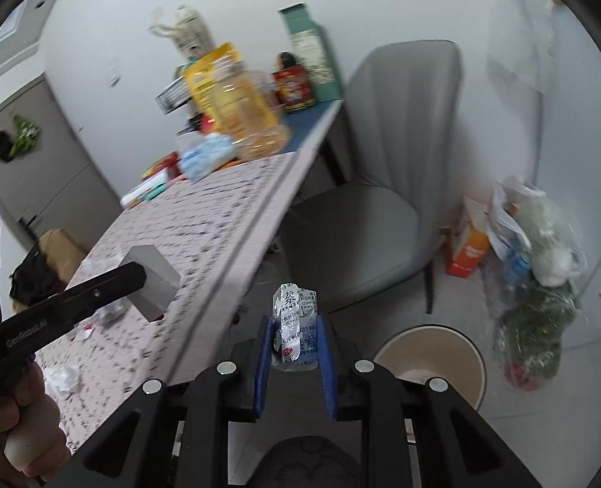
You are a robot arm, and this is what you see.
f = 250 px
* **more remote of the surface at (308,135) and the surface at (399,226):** The surface at (399,226).
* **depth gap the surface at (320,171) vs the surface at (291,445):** 68.0 centimeters.
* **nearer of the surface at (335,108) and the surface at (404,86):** The surface at (404,86).
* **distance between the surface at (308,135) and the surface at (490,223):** 69.3 centimeters.
